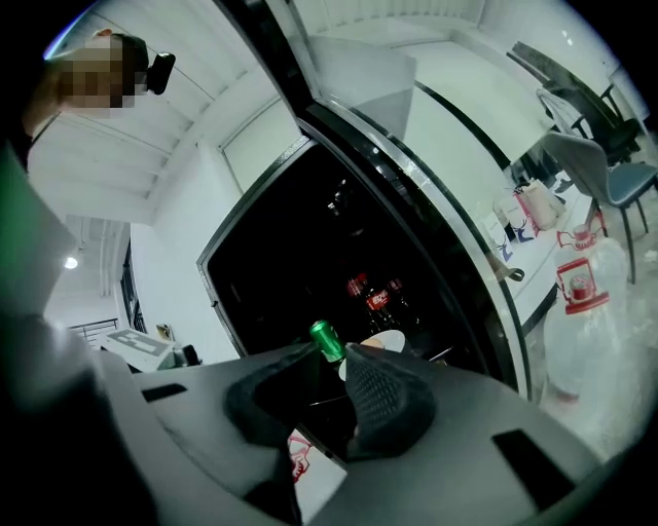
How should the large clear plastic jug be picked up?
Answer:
Hold it by its red handle at the top and support it from below if it turns out to be heavy.
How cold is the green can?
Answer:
I can't tell the can's temperature from a photo.
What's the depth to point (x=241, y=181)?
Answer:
105.9cm.
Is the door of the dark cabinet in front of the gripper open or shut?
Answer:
The door is open.
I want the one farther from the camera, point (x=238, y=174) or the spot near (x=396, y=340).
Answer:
Point (x=238, y=174).
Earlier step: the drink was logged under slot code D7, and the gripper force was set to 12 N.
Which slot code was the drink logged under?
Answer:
The drink was logged under slot code D7.
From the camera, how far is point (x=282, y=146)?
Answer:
96.8cm.
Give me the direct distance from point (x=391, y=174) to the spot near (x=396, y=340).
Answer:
28.6cm.
